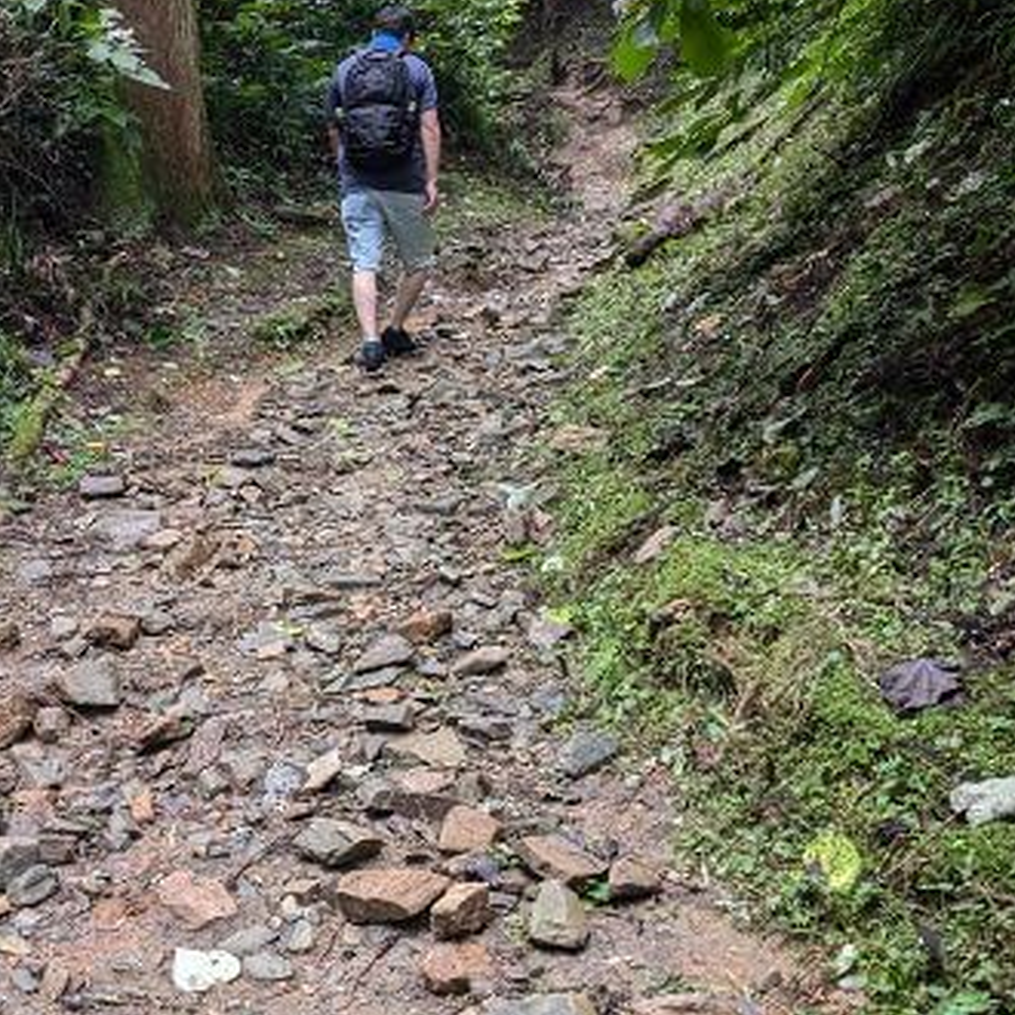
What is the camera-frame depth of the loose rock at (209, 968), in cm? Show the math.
Edge pixels: (169, 970), (241, 973)
Actual size across the view ≈ 16.9 cm
Size in the image = √((241 − 169)² + (973 − 970)²) = 72 px
Focal length ≈ 1210 px
Distance from the camera = focal length × actual size ÷ size in the image = 1210 × 16.9 ÷ 72 = 284.0 cm
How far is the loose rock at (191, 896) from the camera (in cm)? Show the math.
Edge pixels: (156, 900), (236, 900)
Actual size across the view ≈ 20.2 cm
Size in the image = 236 − 156 = 80 px
Distance from the camera = focal length × actual size ÷ size in the image = 1210 × 20.2 ÷ 80 = 305.5 cm
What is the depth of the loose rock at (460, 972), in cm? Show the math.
Edge pixels: (419, 968), (491, 968)
Actual size across the view ≈ 15.9 cm
Size in the image = 491 − 419 = 72 px
Distance from the camera = focal length × actual size ÷ size in the image = 1210 × 15.9 ÷ 72 = 267.2 cm
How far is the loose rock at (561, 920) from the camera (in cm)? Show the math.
Edge pixels: (557, 880), (557, 951)
Actual size across the view ≈ 16.0 cm
Size in the image = 951 − 880 = 71 px
Distance from the camera = focal length × actual size ÷ size in the image = 1210 × 16.0 ÷ 71 = 272.7 cm
